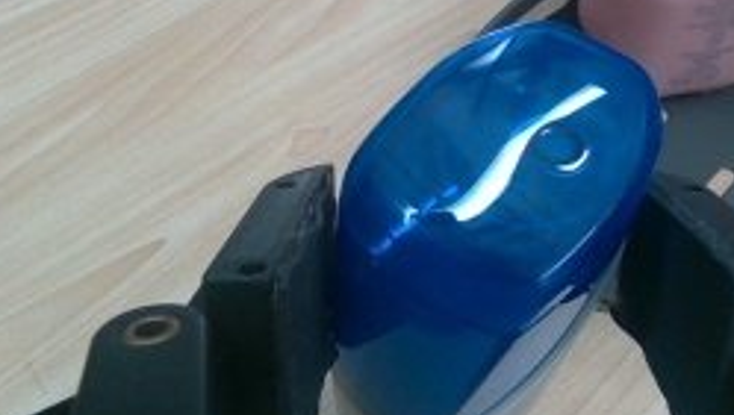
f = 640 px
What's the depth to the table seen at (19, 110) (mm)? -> 306 mm
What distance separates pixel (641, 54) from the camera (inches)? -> 10 in
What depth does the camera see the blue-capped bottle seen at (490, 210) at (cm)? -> 8 cm
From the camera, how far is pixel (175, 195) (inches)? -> 11 in
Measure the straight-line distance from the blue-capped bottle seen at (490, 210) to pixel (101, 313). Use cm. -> 21 cm
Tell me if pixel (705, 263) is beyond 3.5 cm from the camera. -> yes
